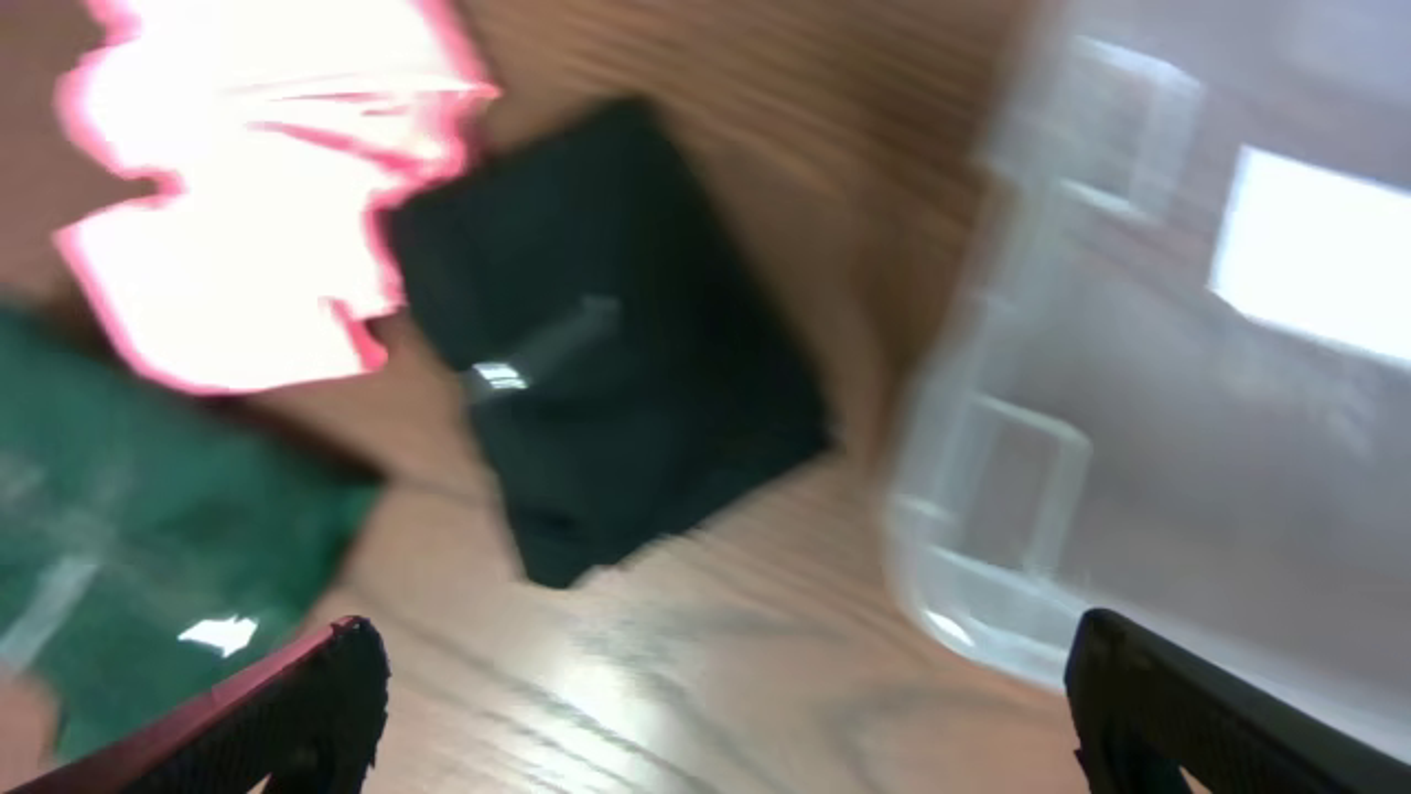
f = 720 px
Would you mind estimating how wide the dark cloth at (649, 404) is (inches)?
4.7
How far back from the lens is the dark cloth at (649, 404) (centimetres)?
27.3
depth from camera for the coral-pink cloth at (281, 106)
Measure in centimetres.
28.3
